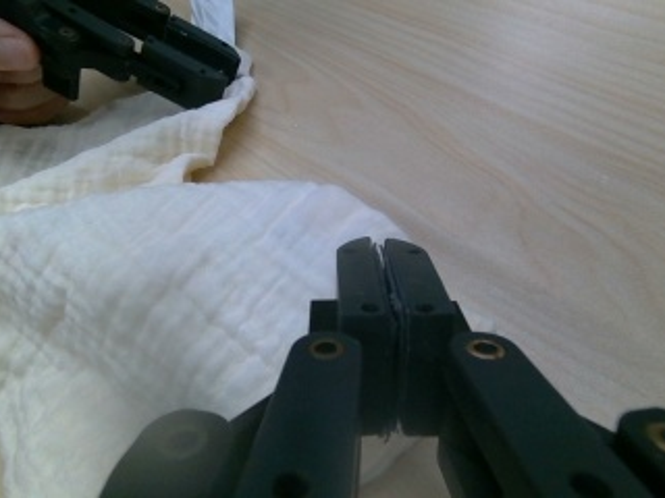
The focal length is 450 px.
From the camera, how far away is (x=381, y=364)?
0.08m

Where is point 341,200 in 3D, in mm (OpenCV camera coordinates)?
(3, -17, 158)

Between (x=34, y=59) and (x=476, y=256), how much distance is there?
21.7cm

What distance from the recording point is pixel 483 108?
0.19 metres

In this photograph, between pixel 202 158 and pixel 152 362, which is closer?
pixel 152 362

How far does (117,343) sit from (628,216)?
0.528 ft

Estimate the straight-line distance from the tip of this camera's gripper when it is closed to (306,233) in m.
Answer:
0.04

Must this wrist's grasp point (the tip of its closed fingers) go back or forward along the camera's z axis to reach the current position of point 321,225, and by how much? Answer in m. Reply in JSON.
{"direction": "forward", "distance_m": 0.036}

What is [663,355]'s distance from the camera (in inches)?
4.63

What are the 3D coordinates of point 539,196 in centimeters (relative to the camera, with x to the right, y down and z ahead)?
(7.2, -1.9, 15.6)

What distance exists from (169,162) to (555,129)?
167mm

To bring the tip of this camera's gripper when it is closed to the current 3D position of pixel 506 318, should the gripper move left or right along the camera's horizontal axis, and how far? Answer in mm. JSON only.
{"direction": "right", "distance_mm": 42}

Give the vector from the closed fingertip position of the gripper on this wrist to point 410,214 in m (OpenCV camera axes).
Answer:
(0.019, -0.021, 0.056)

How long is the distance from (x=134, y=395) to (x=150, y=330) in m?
0.02

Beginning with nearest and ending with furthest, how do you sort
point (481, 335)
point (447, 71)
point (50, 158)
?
point (481, 335), point (447, 71), point (50, 158)

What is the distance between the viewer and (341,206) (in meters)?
0.15

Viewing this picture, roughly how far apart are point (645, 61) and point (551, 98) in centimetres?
3.9

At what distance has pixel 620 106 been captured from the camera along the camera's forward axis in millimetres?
168

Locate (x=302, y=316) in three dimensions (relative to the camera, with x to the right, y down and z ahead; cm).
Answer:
(-0.8, 1.8, 12.1)

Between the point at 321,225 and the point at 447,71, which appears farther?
the point at 447,71

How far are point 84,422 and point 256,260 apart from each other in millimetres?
69

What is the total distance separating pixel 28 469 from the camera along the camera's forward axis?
12.6 centimetres

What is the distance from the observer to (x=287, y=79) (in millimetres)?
241

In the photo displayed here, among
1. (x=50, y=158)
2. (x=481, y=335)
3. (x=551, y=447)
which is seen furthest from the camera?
(x=50, y=158)

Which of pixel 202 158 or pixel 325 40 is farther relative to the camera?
pixel 325 40

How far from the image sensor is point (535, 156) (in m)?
0.17

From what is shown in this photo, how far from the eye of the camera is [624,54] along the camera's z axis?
18.3 cm
